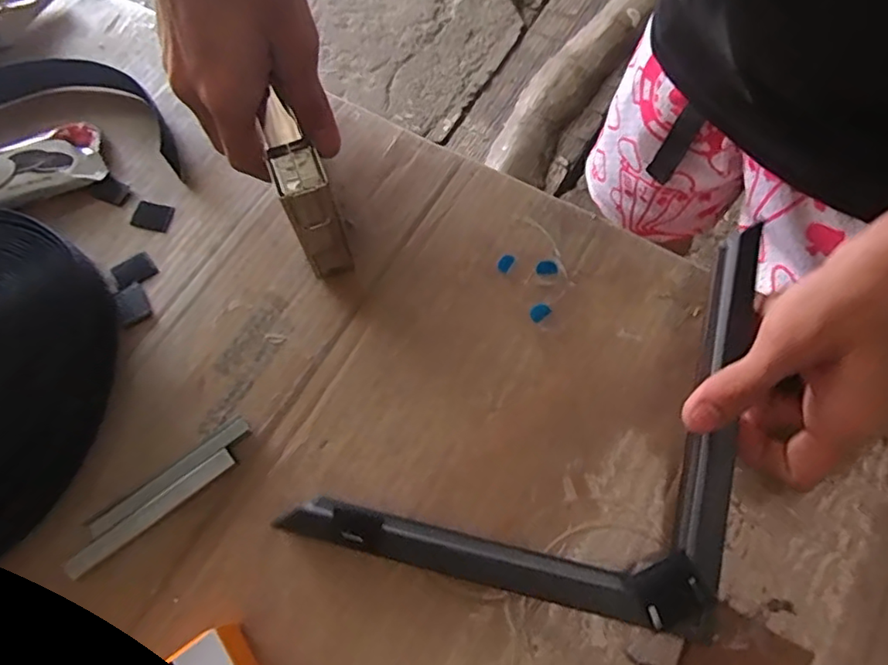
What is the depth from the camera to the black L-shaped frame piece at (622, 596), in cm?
27.6
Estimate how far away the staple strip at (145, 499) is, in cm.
28.3
